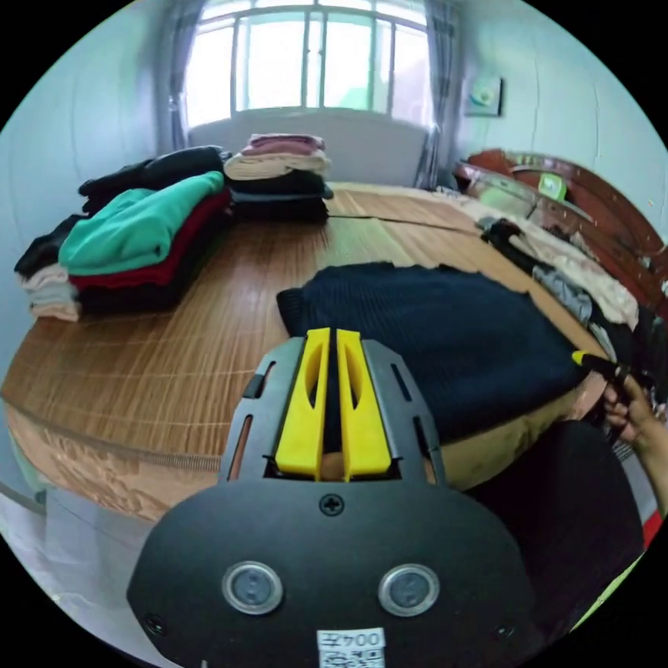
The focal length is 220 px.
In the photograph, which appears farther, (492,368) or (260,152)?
(260,152)

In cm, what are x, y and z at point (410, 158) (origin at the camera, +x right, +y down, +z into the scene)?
(100.1, -229.7, 219.0)

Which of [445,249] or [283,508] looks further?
[445,249]

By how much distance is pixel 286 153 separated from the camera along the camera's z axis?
0.57 metres

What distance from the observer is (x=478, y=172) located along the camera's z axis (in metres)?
1.60

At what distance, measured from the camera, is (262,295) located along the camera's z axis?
1.432 feet

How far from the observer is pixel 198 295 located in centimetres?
43.5

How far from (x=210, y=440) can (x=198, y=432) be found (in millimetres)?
22

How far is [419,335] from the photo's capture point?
36.0 centimetres

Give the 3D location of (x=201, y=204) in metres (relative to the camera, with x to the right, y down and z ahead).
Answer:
(-0.370, -0.364, 0.477)

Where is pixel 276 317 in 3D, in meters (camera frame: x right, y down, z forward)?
(-0.106, -0.031, 0.392)

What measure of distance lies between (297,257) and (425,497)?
23.31 inches

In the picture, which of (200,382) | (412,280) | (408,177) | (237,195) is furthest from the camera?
(408,177)

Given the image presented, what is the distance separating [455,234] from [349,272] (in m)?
0.74

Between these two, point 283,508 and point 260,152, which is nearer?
point 283,508

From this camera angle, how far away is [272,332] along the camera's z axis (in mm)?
364

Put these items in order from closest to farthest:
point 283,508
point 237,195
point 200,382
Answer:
point 283,508 < point 200,382 < point 237,195

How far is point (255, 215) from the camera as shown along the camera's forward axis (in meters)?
0.75

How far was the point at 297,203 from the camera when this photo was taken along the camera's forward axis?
71.9cm

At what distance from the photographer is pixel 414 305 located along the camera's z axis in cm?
42.1

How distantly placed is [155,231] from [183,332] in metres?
0.21

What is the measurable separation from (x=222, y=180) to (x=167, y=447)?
0.78m

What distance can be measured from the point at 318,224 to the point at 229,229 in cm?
34.3
